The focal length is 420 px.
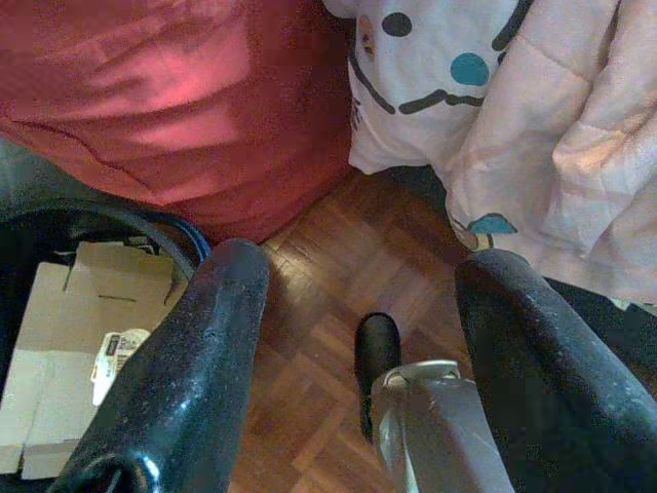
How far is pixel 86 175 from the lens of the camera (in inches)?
11.46

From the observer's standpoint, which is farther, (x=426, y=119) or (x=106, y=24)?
(x=426, y=119)

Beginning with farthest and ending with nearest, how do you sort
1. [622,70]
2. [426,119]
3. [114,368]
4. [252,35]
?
1. [114,368]
2. [426,119]
3. [252,35]
4. [622,70]

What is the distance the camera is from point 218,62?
0.254 metres

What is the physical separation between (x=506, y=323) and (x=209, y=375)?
53 mm

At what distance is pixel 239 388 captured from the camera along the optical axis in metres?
0.073

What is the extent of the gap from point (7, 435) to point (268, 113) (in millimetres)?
404

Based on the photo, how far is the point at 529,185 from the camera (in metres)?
0.289

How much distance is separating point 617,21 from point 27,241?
49.8 centimetres

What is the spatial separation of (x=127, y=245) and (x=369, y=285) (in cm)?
34.7

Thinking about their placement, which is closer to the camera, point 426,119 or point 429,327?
point 426,119

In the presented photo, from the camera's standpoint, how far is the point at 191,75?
0.243m

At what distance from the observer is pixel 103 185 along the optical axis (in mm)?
313

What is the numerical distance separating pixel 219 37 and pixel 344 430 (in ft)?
1.822

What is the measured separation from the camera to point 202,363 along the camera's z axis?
61 millimetres

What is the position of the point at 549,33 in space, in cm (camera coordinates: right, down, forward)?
(12.0, -11.7, 22.5)

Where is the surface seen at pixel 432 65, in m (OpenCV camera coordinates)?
(0.070, -0.124, 0.283)

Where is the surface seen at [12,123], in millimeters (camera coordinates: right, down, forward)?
(-157, -60, 203)

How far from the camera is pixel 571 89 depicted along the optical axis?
23.0cm

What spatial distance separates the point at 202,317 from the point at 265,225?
456 mm

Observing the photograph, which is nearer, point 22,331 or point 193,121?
point 193,121

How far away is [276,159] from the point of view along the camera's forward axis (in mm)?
399

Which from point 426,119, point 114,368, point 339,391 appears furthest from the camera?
point 339,391
